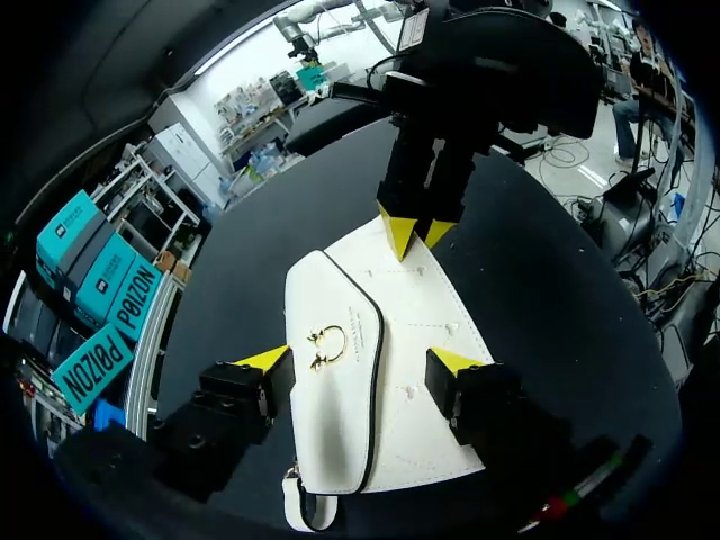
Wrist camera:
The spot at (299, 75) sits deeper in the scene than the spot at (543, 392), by 3.192 meters.
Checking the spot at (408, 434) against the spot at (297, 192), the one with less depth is the spot at (408, 434).
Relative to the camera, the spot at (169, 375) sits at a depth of 0.310 meters.
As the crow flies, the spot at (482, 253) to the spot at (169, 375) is 0.534 meters.
